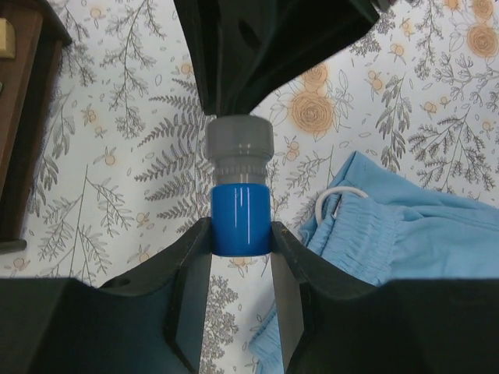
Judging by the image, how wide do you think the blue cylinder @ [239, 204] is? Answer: Approximately 25 mm.
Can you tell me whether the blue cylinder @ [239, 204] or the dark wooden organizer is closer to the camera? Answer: The blue cylinder.
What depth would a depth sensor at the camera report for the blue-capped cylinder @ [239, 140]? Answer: Approximately 132 mm.
